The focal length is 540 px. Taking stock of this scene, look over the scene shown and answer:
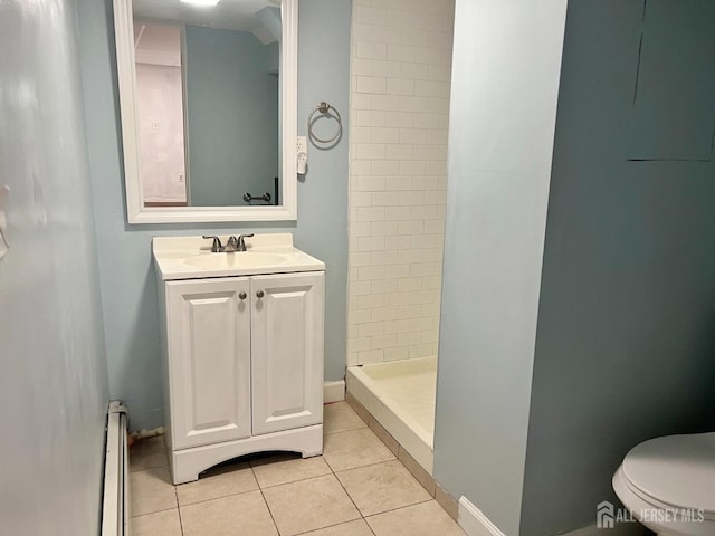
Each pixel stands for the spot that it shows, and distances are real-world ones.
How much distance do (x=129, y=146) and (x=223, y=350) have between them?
1011 mm

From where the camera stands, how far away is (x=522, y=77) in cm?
159

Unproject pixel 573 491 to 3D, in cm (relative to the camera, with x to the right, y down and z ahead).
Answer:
(71, 74, 178)

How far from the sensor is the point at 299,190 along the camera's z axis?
2.78 m

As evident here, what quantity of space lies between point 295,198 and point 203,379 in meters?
1.02

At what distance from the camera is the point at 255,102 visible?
2.63 m

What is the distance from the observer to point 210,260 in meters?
2.55

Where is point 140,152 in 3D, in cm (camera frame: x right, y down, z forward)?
(-98, -52, 243)

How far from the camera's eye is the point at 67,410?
43.8 inches

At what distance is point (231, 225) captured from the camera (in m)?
2.67

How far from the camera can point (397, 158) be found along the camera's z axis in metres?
2.94

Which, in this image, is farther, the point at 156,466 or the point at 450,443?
the point at 156,466

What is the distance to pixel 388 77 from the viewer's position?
2844mm

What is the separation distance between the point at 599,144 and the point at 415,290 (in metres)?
1.69

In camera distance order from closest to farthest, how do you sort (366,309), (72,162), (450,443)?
1. (72,162)
2. (450,443)
3. (366,309)

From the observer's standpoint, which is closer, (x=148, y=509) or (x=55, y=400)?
(x=55, y=400)

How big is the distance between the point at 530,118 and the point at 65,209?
130 centimetres

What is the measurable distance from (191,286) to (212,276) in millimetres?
90

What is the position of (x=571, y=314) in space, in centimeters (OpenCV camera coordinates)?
(65, 14, 164)

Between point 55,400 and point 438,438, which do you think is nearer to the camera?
point 55,400

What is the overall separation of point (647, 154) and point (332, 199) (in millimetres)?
1584

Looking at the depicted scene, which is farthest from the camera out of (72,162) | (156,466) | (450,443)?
(156,466)

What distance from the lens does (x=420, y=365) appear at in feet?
10.4
